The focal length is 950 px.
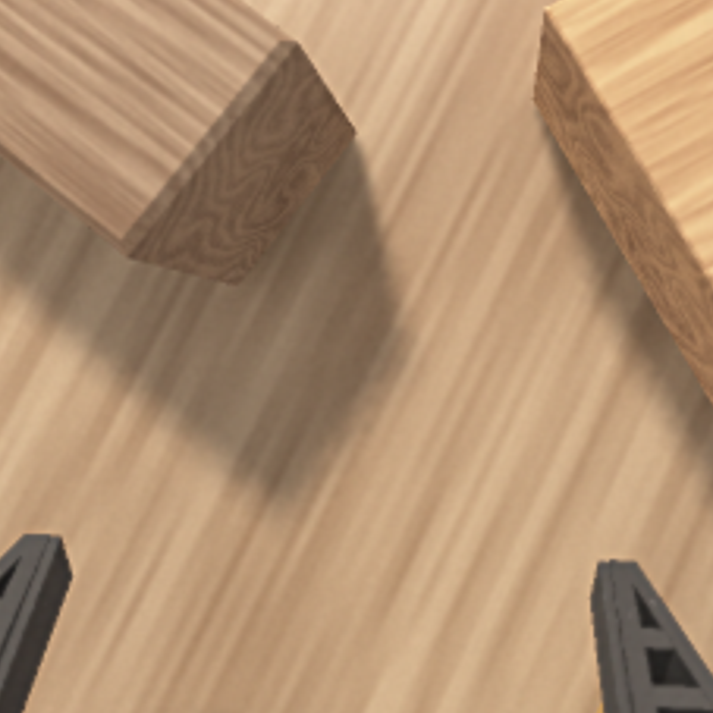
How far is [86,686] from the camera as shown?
165 millimetres

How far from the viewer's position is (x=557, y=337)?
0.503ft

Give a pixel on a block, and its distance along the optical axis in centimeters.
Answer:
[58, 29], 11.2 centimeters

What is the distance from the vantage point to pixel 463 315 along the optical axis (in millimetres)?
156

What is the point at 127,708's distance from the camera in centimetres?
16.4

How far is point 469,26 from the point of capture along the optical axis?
0.508ft

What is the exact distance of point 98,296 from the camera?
0.541 feet

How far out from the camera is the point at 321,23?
0.159 m

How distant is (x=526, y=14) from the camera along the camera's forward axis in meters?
0.153
